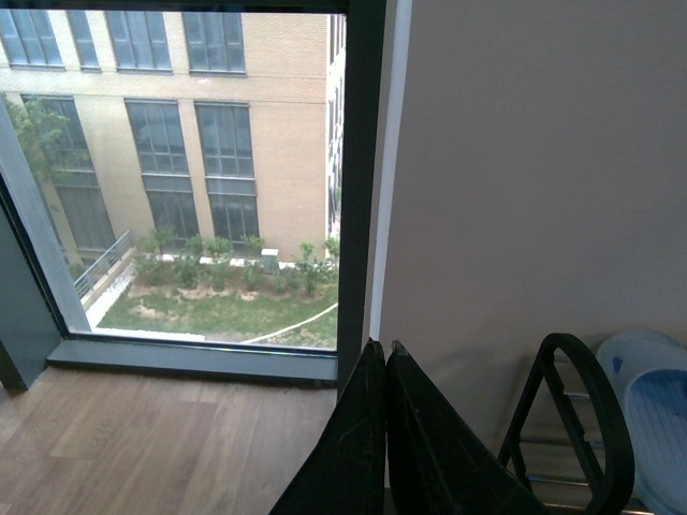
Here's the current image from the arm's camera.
### How far is point x=46, y=240 from me, looking through this camera? In metres, please. Format: JSON
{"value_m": 1.014}

### i need the depth for point x=411, y=43
In metres, please. Format: JSON
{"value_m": 0.379}

### farther from camera: point x=414, y=38 or point x=242, y=346? Format: JSON
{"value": "point x=242, y=346"}

### Checking: how far is point x=590, y=234 from my camera right now? In metres, please. Format: JSON
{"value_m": 0.473}

### Using depth, how far is point x=411, y=43 from point x=242, y=346? In metres, please. Format: JSON
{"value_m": 0.963}

### How far back from the lens is point x=206, y=418? In metres, please. Format: JSON
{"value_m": 1.026}

### I'd like the distance from the camera to point x=584, y=165. In metres, please. Format: JSON
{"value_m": 0.432}

